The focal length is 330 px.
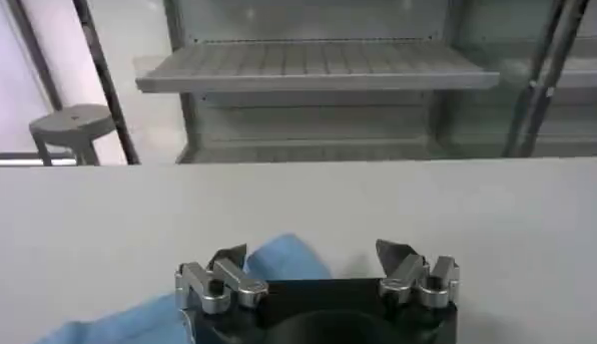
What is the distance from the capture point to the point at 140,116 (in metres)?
0.88

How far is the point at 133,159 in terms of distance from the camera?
0.87m

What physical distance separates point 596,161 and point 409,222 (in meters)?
0.23

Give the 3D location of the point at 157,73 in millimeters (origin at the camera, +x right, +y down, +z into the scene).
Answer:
(-359, -250, 860)

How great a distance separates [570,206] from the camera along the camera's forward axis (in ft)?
0.87

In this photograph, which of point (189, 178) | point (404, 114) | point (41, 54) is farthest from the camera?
point (41, 54)

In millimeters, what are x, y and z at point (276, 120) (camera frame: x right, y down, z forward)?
(-74, -177, 1168)

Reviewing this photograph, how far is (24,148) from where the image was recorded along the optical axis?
1.69 m

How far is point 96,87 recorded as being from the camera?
4.858ft

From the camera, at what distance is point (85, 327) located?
0.18 metres

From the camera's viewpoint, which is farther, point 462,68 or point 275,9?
point 275,9

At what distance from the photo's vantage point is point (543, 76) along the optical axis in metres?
0.70

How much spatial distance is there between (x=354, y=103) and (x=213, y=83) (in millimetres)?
537

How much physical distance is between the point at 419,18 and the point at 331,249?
106.7 centimetres

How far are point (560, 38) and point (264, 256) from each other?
0.78 m

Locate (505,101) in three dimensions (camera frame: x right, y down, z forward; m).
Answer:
(0.524, -0.177, 0.826)

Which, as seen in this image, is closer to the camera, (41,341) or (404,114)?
(41,341)

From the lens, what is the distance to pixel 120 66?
0.78 m

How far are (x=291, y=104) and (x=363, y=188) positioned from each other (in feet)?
2.93

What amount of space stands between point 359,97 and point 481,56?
1.291 feet

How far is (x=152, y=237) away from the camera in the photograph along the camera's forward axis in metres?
0.25

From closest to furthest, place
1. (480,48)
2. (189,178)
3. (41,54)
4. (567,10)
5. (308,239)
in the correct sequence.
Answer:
(308,239), (189,178), (567,10), (480,48), (41,54)

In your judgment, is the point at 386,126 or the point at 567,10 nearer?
the point at 567,10
